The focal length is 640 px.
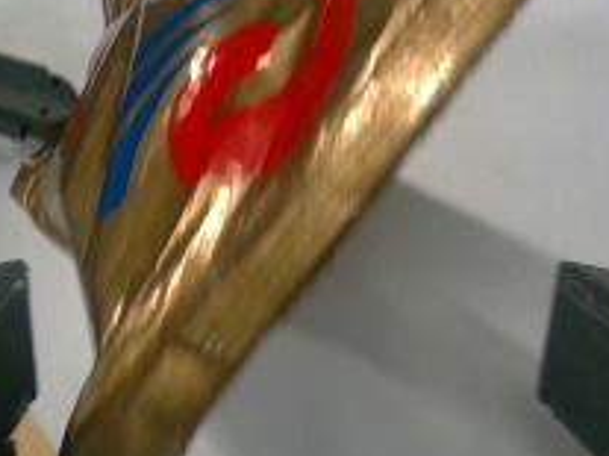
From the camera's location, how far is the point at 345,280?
166 mm

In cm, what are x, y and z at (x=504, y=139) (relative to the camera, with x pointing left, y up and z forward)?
(-4.7, 2.1, 16.1)

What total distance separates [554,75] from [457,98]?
23mm

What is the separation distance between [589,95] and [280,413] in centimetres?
10.5

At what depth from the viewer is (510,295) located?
0.483 feet

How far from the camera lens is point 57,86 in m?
0.217

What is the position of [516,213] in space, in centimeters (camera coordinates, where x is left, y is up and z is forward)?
(-4.8, 0.3, 15.3)

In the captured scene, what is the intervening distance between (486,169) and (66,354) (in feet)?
0.457

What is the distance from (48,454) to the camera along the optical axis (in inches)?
7.46

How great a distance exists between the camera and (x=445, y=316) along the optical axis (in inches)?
5.97

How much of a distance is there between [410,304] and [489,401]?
0.028 meters

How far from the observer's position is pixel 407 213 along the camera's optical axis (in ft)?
0.541

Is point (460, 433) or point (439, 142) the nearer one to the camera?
point (460, 433)

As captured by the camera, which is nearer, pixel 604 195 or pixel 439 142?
pixel 604 195

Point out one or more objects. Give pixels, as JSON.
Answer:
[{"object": "bag", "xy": [257, 172]}]

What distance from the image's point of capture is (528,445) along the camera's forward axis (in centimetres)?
13.5

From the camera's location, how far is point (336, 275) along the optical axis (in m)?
0.168
